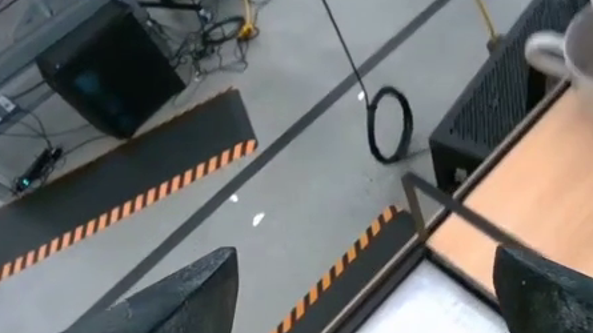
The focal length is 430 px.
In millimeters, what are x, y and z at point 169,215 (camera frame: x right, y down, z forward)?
(-546, 215, 1919)

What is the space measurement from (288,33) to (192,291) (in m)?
2.473

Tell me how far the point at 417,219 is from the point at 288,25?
2.214 m

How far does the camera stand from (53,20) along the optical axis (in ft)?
7.060

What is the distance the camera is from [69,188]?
2290 millimetres

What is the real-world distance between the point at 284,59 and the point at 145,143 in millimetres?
834

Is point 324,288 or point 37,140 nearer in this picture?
point 324,288

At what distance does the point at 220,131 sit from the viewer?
2.138 m

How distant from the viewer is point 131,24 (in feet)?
7.114

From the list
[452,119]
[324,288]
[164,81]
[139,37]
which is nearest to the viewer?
[452,119]

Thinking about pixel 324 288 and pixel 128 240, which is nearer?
pixel 324 288

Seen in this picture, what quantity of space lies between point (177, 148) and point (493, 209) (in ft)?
6.215

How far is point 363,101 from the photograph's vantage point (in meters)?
1.909

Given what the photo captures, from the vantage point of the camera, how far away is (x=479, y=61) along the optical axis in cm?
179.9

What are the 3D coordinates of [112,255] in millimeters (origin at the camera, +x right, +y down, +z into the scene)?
(-785, 384, 1898)

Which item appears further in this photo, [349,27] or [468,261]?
[349,27]

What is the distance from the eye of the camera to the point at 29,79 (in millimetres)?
2410

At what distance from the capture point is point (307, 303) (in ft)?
4.695

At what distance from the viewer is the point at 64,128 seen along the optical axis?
8.413ft

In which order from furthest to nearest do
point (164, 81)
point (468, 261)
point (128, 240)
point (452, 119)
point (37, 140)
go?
point (37, 140), point (164, 81), point (128, 240), point (452, 119), point (468, 261)

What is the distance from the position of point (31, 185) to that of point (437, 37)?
7.308ft

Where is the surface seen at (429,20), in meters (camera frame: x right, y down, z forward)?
(0.646, -0.703, 2.074)

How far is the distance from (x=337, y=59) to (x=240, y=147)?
25.52 inches
